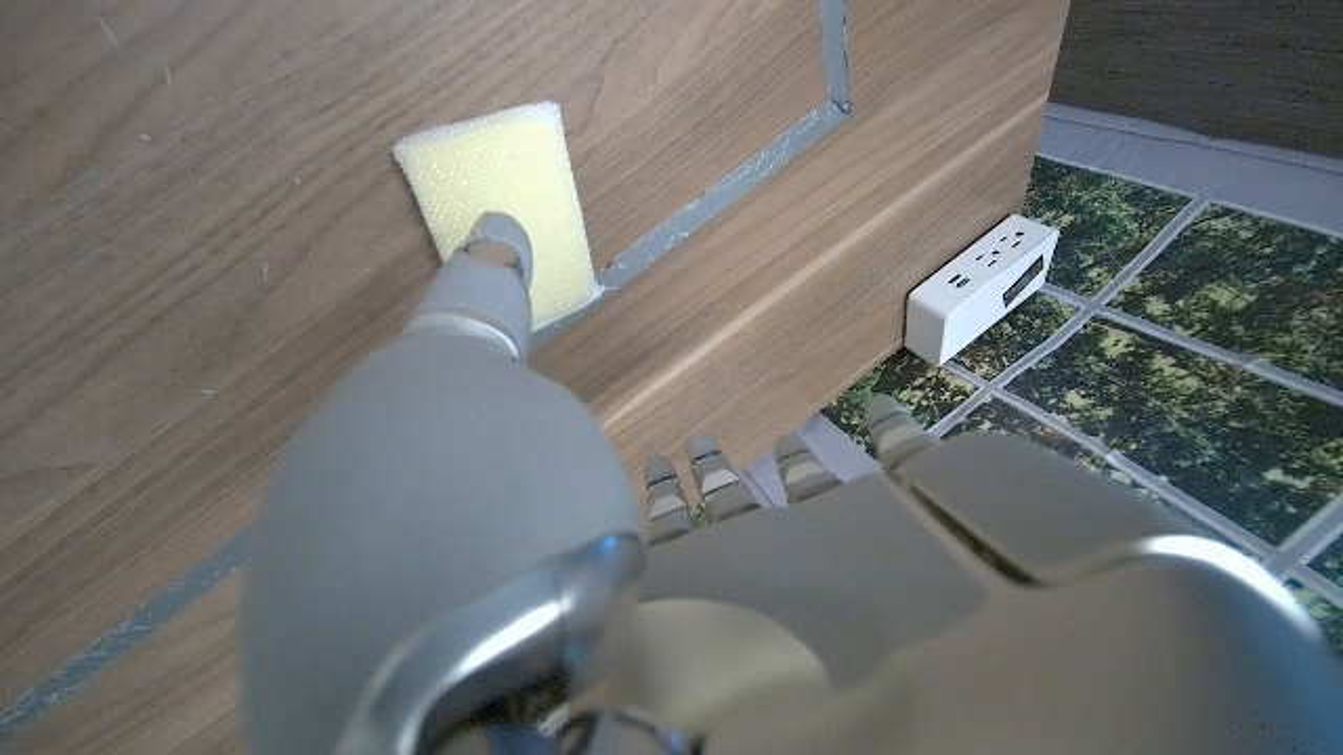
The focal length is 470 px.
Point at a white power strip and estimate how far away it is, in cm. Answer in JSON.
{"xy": [981, 284], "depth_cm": 43.5}
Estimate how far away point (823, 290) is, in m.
0.401
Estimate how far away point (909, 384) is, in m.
0.494
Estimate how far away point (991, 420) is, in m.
0.433
